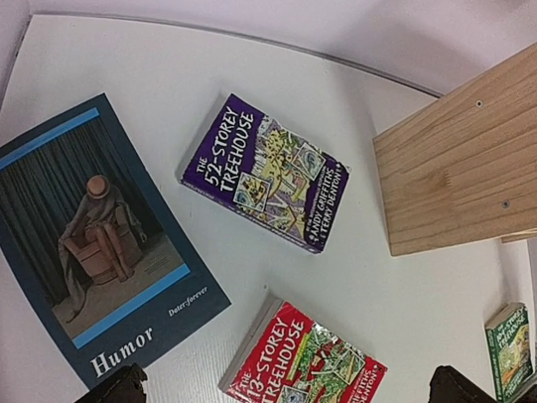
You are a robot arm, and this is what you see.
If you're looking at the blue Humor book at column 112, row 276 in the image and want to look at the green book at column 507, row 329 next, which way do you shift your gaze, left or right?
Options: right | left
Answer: right
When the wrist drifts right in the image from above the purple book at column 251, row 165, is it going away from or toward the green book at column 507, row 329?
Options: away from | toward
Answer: toward
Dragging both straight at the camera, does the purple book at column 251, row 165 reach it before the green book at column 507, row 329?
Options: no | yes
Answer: yes
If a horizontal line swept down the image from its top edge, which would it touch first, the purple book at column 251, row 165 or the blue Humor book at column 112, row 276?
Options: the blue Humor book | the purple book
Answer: the purple book
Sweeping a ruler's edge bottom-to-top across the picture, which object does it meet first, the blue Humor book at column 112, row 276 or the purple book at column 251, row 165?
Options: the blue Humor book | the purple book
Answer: the blue Humor book
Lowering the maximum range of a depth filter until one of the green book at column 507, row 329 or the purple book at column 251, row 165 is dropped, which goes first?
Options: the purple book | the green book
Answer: the green book
